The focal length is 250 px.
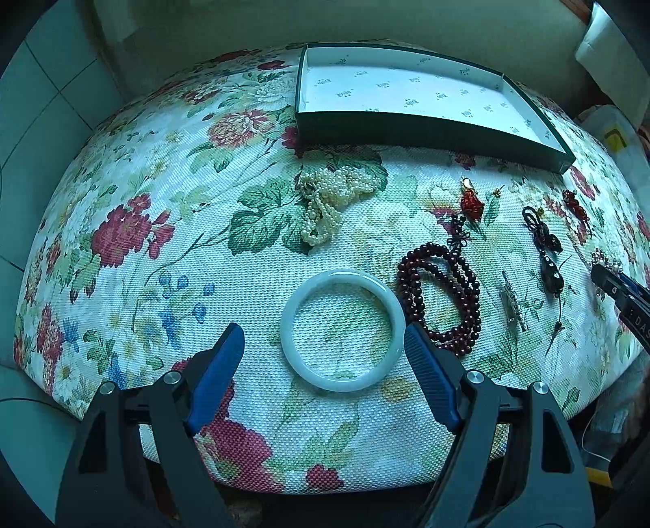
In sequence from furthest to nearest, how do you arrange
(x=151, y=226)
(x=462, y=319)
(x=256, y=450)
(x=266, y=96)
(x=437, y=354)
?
1. (x=266, y=96)
2. (x=151, y=226)
3. (x=462, y=319)
4. (x=256, y=450)
5. (x=437, y=354)

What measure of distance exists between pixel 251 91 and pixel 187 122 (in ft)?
0.29

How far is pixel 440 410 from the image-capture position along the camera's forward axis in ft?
0.21

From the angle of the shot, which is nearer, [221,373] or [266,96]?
[221,373]

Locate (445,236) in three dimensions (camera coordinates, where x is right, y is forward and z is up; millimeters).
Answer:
(86, 162, 19)

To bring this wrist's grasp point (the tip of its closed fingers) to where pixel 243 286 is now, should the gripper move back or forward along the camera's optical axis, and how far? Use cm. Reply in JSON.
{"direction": "forward", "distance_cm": 2.1}

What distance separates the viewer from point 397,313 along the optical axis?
0.14 metres

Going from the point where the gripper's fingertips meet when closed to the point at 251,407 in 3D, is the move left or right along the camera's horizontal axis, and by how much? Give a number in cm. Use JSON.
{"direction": "left", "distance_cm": 4.1}

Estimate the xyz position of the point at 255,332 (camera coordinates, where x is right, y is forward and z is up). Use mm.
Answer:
(-40, 140, -41)

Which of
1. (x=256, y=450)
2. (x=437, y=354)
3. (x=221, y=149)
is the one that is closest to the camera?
(x=437, y=354)

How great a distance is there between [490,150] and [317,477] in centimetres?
30.0

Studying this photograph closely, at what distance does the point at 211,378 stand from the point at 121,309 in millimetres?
133

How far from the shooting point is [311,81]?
0.25m

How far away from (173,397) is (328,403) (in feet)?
0.28

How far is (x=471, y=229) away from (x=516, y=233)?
4.8 cm

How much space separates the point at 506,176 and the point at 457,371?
8.43 inches

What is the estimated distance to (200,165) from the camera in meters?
0.20

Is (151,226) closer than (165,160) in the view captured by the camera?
Yes

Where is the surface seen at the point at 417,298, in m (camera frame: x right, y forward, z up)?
(0.051, 0.132, -0.020)

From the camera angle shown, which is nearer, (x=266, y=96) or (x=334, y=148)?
(x=334, y=148)

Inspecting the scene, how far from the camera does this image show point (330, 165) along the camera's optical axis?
0.19 m

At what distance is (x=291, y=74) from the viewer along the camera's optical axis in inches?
10.58

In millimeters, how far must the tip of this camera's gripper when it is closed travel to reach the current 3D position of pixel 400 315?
44

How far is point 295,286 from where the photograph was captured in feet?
0.49

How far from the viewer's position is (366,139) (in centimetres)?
19.3

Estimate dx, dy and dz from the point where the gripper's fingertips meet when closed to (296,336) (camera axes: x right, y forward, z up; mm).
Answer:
(-16, 8, -8)

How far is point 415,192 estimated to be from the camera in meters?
0.18
